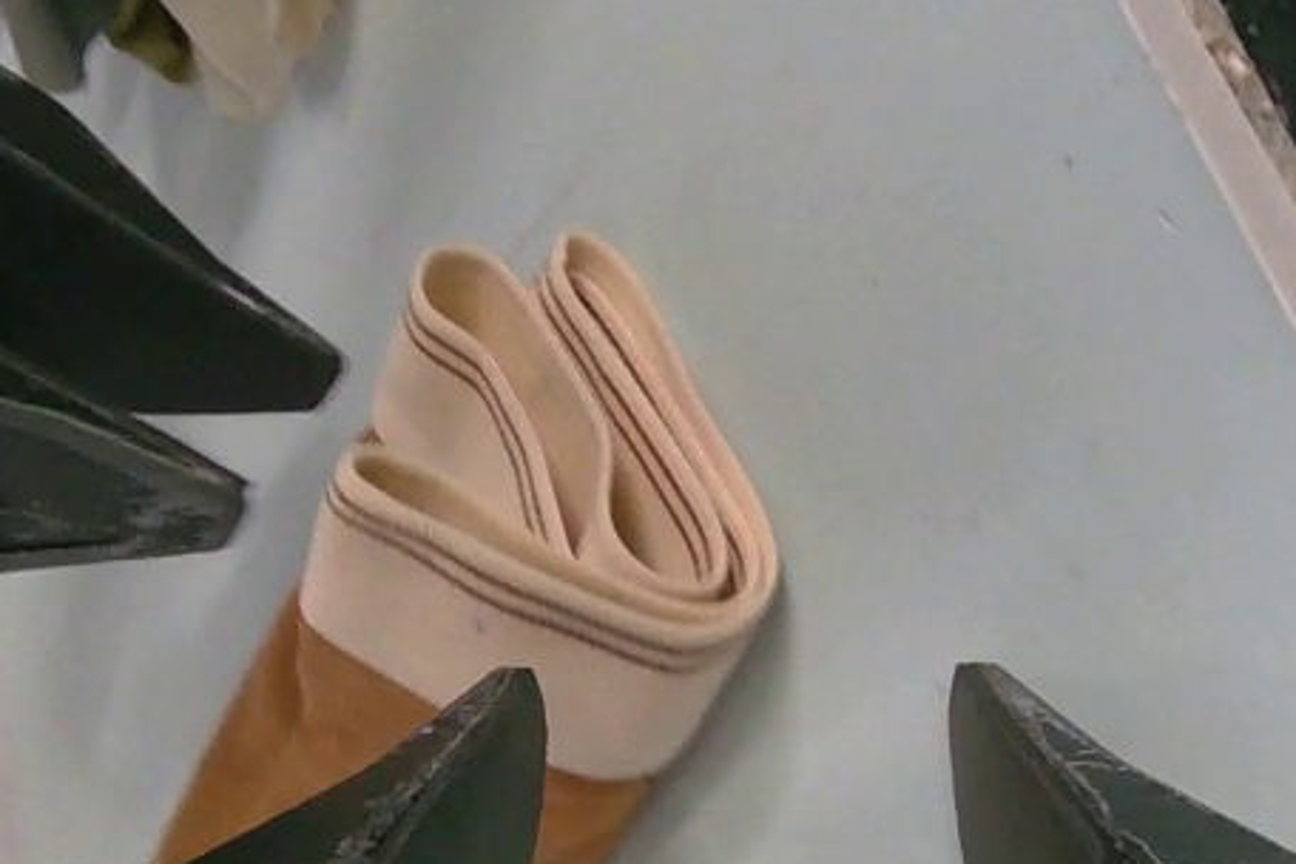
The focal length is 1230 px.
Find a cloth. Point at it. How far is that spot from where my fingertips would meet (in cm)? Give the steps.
Where the fingertips would meet: pixel (745, 696), depth ≈ 14.9 cm
Cloth: pixel (544, 535), depth ≈ 17.6 cm
Forward = object depth - fingertip depth = 17.6 - 14.9 = 2.7 cm
Right of the fingertips ≈ -2.9 cm
Down from the fingertips ≈ -2.0 cm
Total distance = sqrt(forward^2 + right^2 + down^2) = sqrt(2.7^2 + (-2.9)^2 + (-2.0)^2) = 4.4 cm
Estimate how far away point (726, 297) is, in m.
0.192
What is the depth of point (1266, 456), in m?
0.126
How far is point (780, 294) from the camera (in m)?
0.183
